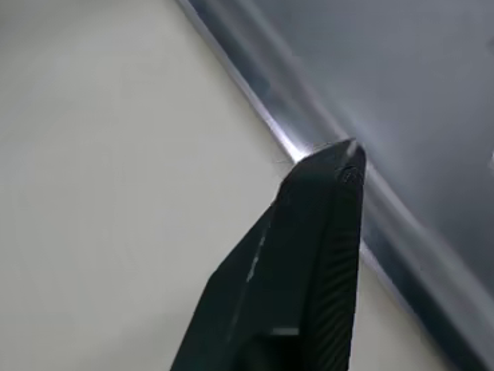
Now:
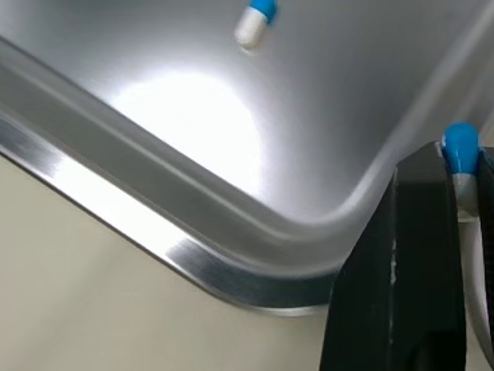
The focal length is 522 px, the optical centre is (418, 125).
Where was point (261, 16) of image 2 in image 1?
out of view
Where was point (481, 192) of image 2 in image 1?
on the gripper
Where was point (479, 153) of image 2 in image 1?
on the gripper
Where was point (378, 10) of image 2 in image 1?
out of view
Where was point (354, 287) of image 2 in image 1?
on the gripper
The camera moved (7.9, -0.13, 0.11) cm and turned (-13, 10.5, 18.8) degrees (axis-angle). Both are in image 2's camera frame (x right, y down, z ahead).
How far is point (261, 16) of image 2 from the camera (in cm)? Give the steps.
Match in image 1: out of view, so can't triangulate
Depth ≈ 19.6 cm
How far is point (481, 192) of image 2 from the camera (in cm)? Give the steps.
Match in image 1: it moves with the camera, so can't triangulate
Depth ≈ 9.4 cm
